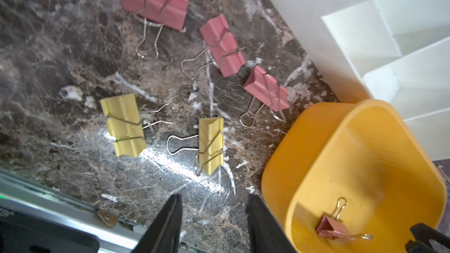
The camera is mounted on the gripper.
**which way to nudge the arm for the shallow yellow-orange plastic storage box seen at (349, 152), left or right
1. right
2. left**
1

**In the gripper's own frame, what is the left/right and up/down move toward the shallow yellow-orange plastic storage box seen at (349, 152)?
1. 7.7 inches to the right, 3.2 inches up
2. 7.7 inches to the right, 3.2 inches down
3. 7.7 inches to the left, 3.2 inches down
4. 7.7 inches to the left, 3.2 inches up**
2

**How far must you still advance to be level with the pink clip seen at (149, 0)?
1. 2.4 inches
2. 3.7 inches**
2

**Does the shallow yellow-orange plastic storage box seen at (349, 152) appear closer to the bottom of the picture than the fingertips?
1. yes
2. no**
2

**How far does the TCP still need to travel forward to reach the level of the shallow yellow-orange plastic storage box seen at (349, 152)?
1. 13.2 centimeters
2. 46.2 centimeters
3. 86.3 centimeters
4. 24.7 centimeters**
1

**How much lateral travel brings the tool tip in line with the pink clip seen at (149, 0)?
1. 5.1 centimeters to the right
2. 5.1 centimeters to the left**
2

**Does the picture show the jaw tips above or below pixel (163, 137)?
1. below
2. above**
1

